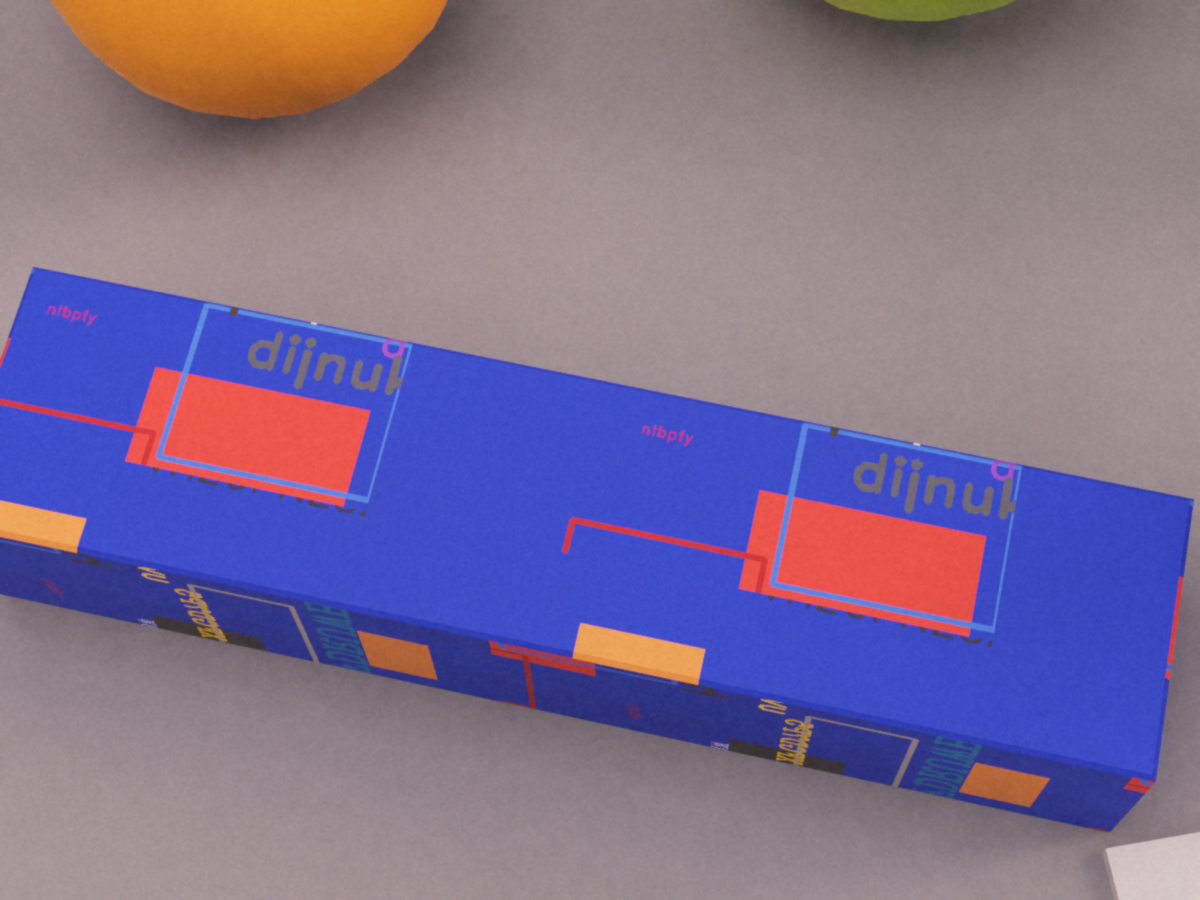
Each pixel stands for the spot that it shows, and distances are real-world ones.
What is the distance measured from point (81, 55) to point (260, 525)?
123 millimetres

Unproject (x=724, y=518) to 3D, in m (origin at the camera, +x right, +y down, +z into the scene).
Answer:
(0.019, 0.011, 0.350)

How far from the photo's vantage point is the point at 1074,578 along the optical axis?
34.5 cm

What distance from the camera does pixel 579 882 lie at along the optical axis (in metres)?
0.366

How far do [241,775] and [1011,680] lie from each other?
5.02 inches

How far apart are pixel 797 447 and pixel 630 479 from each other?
2.7cm

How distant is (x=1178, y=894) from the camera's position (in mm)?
361

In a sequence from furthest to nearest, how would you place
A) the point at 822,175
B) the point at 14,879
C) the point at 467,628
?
the point at 822,175
the point at 14,879
the point at 467,628

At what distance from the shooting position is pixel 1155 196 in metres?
0.411

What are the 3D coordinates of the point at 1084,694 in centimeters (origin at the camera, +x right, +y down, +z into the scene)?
(7.3, 3.7, 33.8)

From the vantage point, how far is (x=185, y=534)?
0.350m

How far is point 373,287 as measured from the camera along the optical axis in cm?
40.6

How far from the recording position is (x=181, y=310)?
36.4cm

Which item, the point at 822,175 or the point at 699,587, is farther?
the point at 822,175

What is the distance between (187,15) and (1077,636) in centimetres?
17.3

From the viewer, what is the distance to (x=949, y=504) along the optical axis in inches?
13.78

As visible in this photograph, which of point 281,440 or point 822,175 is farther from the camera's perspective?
point 822,175

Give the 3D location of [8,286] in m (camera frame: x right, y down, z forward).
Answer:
(-0.107, -0.030, 0.407)

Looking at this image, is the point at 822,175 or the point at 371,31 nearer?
the point at 371,31

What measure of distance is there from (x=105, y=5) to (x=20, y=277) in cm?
6.0

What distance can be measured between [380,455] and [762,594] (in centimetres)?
6.4

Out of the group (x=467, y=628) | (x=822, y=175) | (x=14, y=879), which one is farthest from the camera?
(x=822, y=175)

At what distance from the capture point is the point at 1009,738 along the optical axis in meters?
0.336
